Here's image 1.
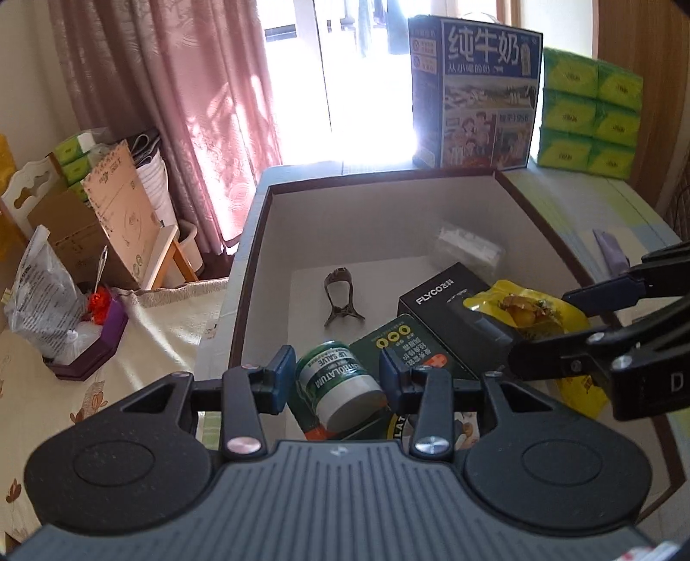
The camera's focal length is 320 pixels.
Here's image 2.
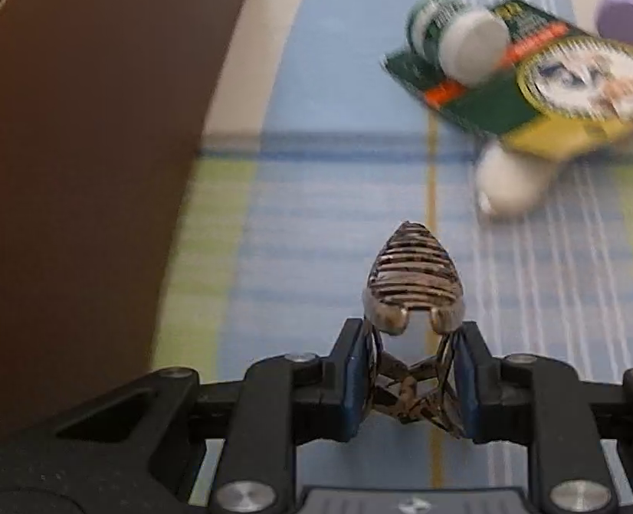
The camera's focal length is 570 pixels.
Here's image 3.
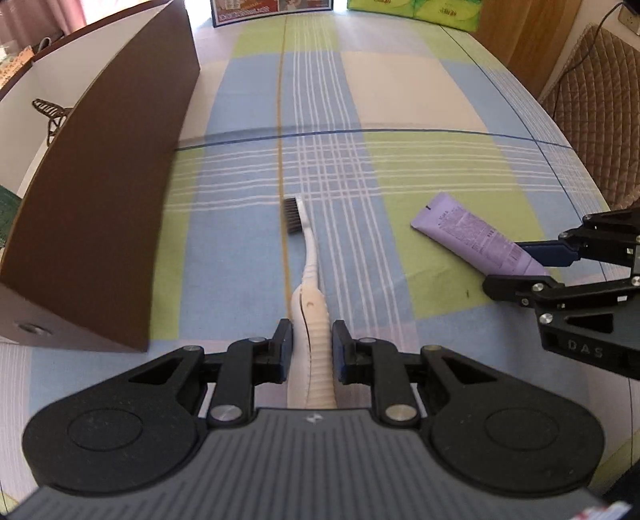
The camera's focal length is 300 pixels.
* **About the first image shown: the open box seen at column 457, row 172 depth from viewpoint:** 31.0cm
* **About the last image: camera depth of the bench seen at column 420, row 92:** 28.7cm
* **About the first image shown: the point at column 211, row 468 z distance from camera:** 5.1cm
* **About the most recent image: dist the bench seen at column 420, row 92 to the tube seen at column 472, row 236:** 20.2cm
